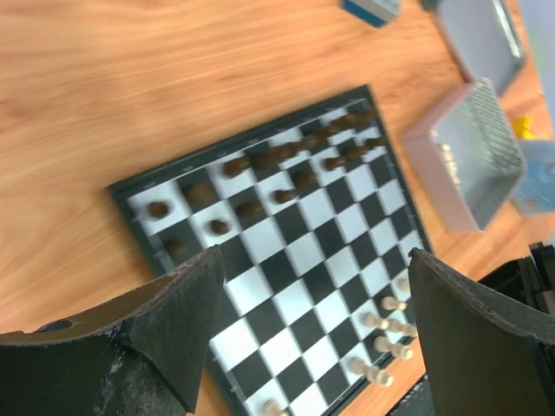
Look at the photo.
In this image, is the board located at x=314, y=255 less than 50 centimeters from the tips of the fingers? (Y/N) Y
